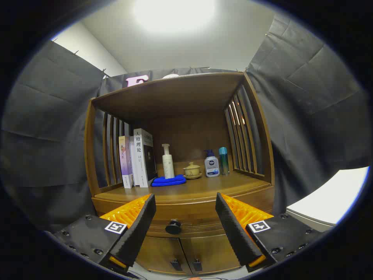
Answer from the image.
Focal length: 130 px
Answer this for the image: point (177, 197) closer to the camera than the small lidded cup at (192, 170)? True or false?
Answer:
True.
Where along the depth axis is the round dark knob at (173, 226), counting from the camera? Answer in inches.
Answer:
The round dark knob at (173, 226) is at a depth of 8.7 inches.
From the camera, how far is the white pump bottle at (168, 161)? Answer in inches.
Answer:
The camera is separated from the white pump bottle at (168, 161) by 21.2 inches.
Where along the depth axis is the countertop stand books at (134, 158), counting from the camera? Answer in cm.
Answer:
The countertop stand books at (134, 158) is at a depth of 48.1 centimeters.
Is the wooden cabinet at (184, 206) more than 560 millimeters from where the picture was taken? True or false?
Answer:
False.
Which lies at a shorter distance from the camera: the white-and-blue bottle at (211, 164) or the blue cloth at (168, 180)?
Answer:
In this photo, of the white-and-blue bottle at (211, 164) and the blue cloth at (168, 180), the one closer to the camera is the blue cloth.
